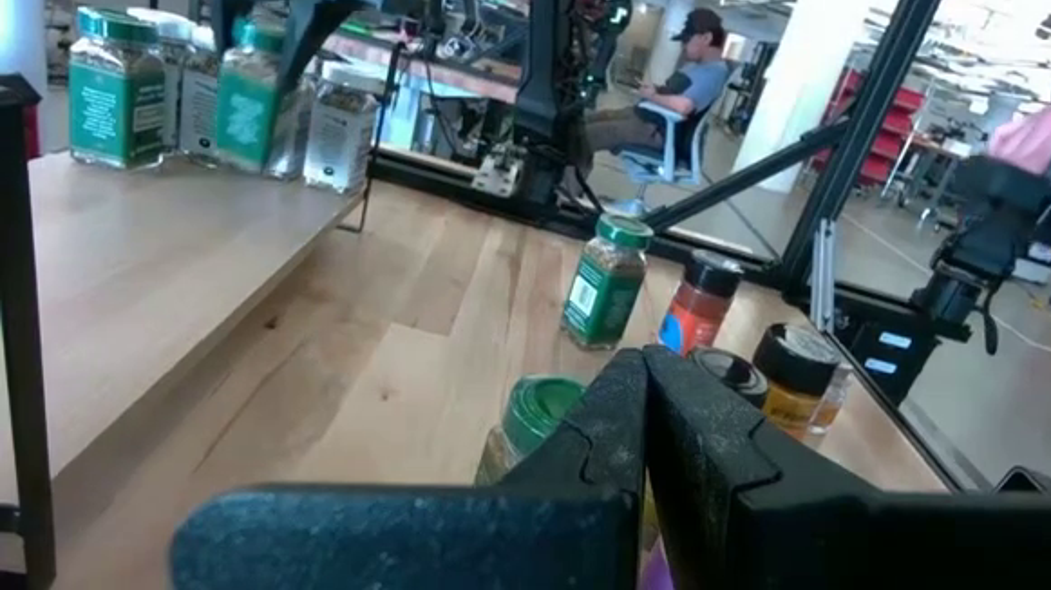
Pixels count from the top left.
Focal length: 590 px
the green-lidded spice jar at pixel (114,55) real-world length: 107 mm
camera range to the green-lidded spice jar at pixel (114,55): 396 mm
